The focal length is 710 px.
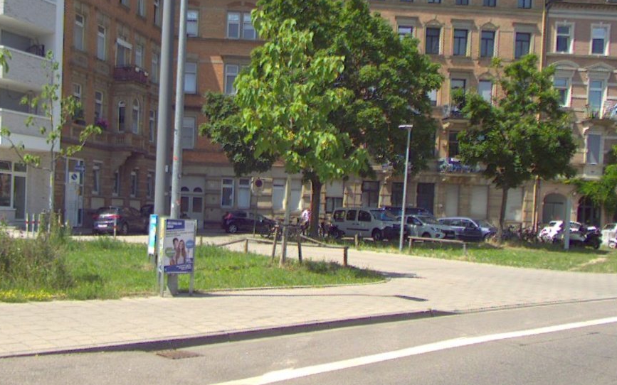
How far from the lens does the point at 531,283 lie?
1816cm

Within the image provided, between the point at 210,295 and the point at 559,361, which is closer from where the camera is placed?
the point at 559,361

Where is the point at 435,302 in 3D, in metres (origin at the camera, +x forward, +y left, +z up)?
(13.64, -2.26, -1.97)

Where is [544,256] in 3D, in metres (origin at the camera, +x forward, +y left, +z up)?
(29.47, -8.81, -2.40)

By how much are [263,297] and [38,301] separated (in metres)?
4.08

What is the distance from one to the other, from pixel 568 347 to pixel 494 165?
28084mm

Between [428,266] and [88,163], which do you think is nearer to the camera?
[428,266]

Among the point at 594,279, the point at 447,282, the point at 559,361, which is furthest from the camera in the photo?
the point at 594,279

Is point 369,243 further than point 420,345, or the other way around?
point 369,243

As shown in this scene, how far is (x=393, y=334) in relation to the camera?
1006 centimetres

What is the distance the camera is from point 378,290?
14595mm

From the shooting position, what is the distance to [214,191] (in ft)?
156

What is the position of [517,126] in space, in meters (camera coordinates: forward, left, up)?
(35.73, -9.37, 2.89)

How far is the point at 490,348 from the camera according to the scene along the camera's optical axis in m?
9.16

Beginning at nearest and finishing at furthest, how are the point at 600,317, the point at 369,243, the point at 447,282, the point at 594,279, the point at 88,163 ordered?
the point at 600,317, the point at 447,282, the point at 594,279, the point at 369,243, the point at 88,163

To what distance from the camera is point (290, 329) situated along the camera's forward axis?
387 inches

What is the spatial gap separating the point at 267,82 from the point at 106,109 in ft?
81.0

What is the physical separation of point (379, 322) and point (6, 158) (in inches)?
1053

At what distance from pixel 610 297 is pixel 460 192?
35.3 meters

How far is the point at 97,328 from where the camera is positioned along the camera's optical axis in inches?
320

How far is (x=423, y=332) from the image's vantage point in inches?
409

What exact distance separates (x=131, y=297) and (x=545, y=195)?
46.9 meters

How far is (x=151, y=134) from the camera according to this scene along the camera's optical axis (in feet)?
151
